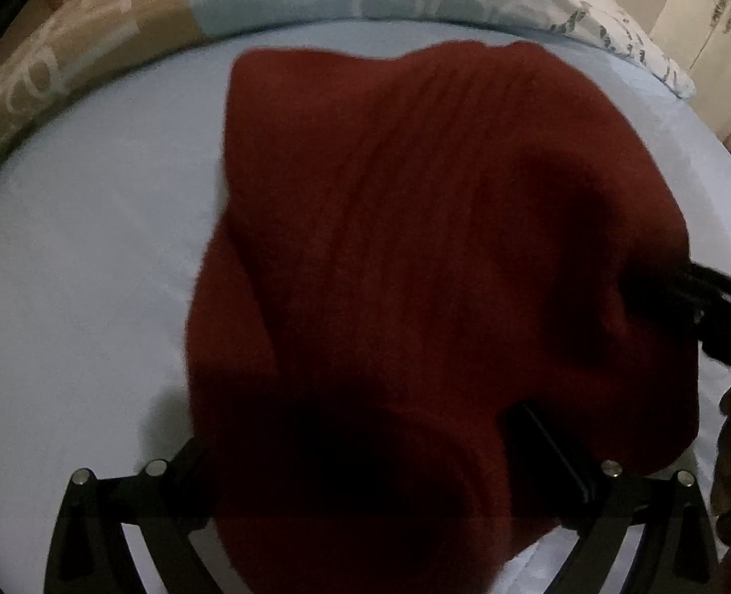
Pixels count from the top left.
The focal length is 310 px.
- the point at (592, 376) depth from viewpoint (m): 0.085
- dist the point at (481, 331) to the point at (168, 272) (m): 0.148
- depth to the point at (558, 408) (m): 0.086
- farther from camera (the point at (167, 136) vs the point at (531, 331)): point at (167, 136)
- closer to viewer the point at (168, 272) vs the point at (481, 331): point at (481, 331)
